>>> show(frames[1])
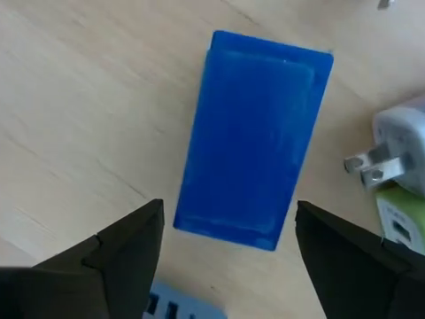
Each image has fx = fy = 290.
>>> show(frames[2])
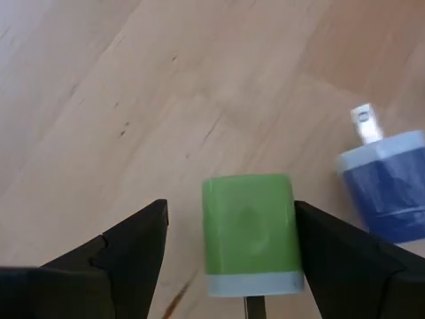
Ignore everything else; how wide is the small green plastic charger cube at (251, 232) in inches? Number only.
1.2

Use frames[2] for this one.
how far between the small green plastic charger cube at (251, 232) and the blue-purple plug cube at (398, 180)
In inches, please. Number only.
2.1

